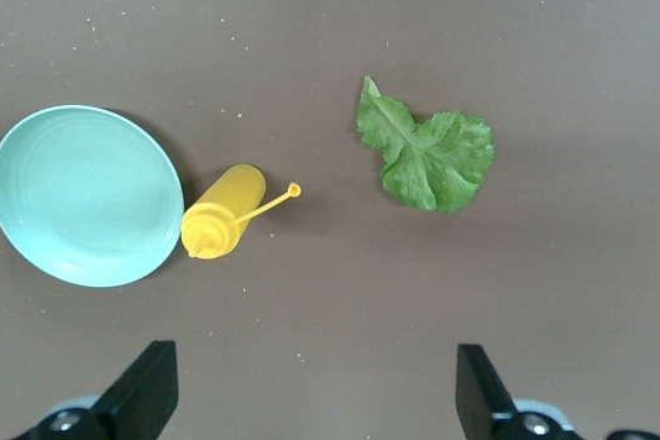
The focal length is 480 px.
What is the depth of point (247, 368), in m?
0.585
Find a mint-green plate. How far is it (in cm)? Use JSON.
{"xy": [84, 188], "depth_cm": 51.2}
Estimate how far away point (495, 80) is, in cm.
49.5
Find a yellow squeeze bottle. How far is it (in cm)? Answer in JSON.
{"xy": [216, 221], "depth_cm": 37.4}
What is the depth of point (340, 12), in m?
0.474
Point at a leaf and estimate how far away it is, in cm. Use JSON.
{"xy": [439, 160], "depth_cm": 50.8}
